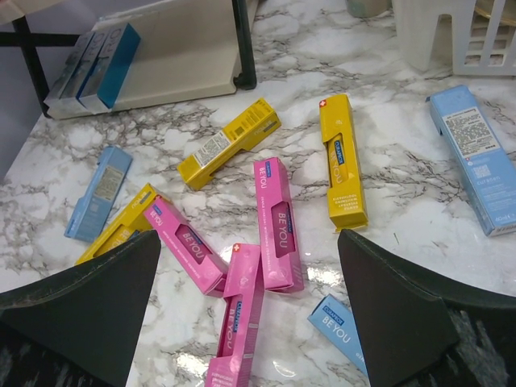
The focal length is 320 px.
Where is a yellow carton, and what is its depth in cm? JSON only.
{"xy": [259, 121], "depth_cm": 43.0}
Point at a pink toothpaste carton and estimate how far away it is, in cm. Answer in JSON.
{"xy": [230, 368], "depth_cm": 31.7}
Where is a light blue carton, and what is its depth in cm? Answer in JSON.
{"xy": [488, 172], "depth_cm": 29.6}
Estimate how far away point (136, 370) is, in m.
0.39
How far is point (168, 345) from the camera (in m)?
0.39
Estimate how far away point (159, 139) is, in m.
0.55
